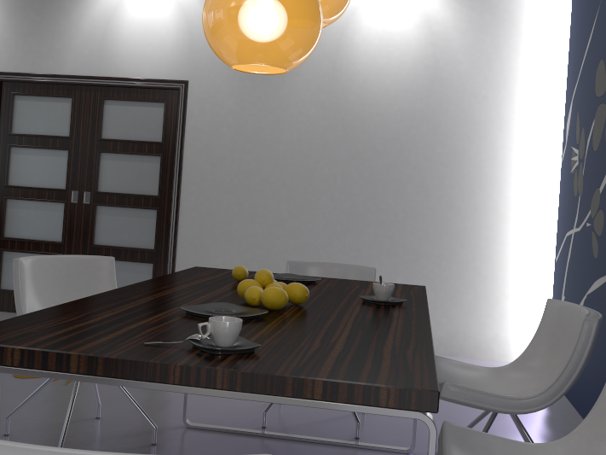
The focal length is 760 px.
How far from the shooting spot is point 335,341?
6.68ft

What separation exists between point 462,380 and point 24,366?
1.91m

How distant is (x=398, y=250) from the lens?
6.02 meters

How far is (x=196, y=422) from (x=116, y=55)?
3.62 metres

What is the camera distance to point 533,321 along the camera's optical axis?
5878 millimetres

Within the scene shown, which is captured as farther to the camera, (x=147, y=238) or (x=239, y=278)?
(x=147, y=238)

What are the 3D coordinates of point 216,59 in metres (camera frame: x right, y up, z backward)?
(-0.71, 1.39, -6.19)

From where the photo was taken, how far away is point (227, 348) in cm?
176

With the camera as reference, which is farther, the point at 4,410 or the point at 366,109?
the point at 366,109

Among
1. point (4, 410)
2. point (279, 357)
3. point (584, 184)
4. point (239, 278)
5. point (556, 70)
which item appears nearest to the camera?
point (279, 357)

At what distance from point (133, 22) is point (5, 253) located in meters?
2.27

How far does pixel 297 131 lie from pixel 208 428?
117 inches

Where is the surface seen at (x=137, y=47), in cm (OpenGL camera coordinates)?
(-139, 151, -628)

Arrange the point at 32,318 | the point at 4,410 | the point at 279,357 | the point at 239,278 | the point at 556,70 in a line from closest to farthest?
the point at 279,357
the point at 32,318
the point at 239,278
the point at 4,410
the point at 556,70

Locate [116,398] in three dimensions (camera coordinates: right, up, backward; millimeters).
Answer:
(-1016, -926, -4162)

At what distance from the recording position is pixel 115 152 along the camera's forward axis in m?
6.35

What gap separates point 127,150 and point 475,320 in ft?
10.4

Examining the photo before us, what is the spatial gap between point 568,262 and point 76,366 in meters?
4.07

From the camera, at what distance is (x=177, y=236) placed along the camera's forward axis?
247 inches

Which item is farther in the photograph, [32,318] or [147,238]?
[147,238]

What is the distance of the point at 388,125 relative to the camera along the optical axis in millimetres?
5997

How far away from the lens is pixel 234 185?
6.19 m

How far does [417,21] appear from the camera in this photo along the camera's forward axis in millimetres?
5940
